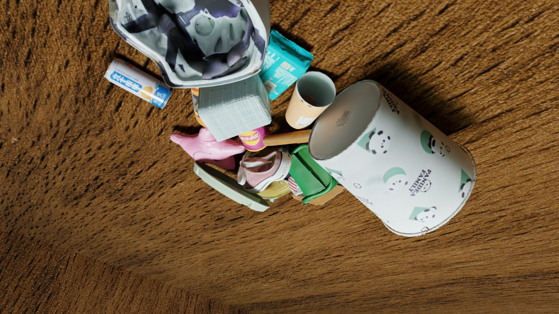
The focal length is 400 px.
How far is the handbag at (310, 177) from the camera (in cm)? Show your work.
Opposite edges: (293, 150), (327, 193)
Real span ≈ 13.1 cm
Span in the image = sqrt((327 - 293)^2 + (193 - 150)^2) = 55 px
Depth = focal length * real span / span in the image = 400 * 13.1 / 55 = 95.3 cm
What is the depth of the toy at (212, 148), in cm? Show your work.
Opposite edges: (170, 135), (234, 162)
Real span ≈ 17.6 cm
Span in the image = sqrt((234 - 170)^2 + (162 - 135)^2) = 69 px
Depth = focal length * real span / span in the image = 400 * 17.6 / 69 = 102.0 cm
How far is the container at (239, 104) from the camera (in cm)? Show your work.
Opposite edges: (199, 116), (269, 99)
Real span ≈ 13.3 cm
Span in the image = sqrt((269 - 199)^2 + (116 - 99)^2) = 72 px
Depth = focal length * real span / span in the image = 400 * 13.3 / 72 = 73.9 cm
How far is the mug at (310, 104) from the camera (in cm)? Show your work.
Opposite edges: (329, 77), (286, 121)
Real span ≈ 12.3 cm
Span in the image = sqrt((329 - 286)^2 + (121 - 77)^2) = 62 px
Depth = focal length * real span / span in the image = 400 * 12.3 / 62 = 79.4 cm
